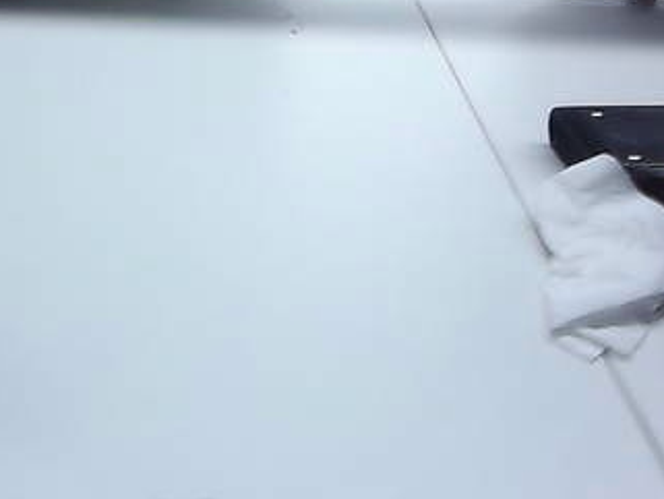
- Along the viewing direction, how far away is the surface at 236,324? Roughly is fine.
- The surface at 236,324 sits about 0.40 meters away.
- Along the viewing direction, how far away is the white tissue near 617,255? Roughly is fine.
- The white tissue near 617,255 sits about 0.46 meters away.
- Along the viewing direction, how far away is the surface at 557,158? Roughly is fine.
- The surface at 557,158 sits about 0.56 meters away.
- Along the viewing direction, how far away is the surface at 441,125? Roughly is fine.
- The surface at 441,125 sits about 0.58 meters away.
- Along the viewing direction, how far away is the surface at 300,338? Roughly is fine.
- The surface at 300,338 sits about 0.40 meters away.
- Along the viewing direction, how far away is the surface at 398,384? Roughly is fine.
- The surface at 398,384 sits about 0.38 meters away.
- Quick one: depth of the surface at 214,483? Roughly is fine.
- Roughly 0.33 meters from the viewpoint.
